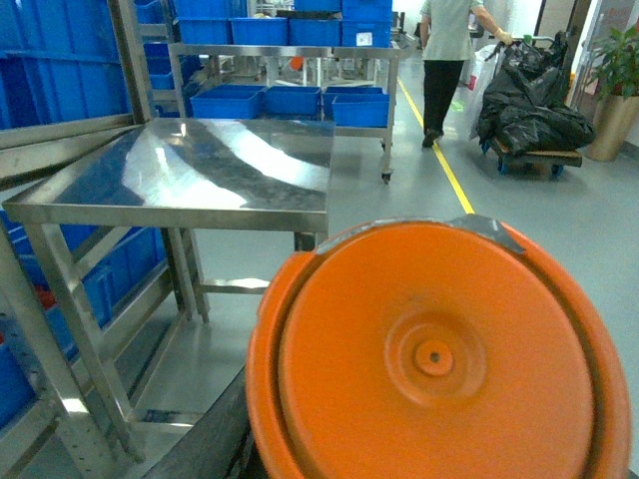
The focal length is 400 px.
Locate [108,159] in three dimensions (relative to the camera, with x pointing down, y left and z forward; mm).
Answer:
(-193, 473, 860)

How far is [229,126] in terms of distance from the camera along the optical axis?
3.680 feet

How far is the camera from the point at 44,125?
32.72 inches

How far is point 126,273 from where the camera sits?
1.27m

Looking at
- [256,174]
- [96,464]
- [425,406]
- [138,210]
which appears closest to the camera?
[425,406]

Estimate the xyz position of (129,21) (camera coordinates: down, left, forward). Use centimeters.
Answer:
(-58.0, 50.4, 101.2)

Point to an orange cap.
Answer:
[439, 349]

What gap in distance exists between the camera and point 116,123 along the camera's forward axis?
3.508 ft

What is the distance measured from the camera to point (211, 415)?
74mm

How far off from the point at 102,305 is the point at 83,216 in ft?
1.65

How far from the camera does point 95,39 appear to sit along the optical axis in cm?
99.7

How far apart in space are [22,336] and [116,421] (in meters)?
0.36

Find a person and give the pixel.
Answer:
(449, 60)

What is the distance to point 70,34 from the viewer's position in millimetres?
919

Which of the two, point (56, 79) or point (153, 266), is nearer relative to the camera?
point (56, 79)

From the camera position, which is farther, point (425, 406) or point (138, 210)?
point (138, 210)

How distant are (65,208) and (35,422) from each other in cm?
47.8

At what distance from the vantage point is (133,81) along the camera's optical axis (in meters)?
1.08

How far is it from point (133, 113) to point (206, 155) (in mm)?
400
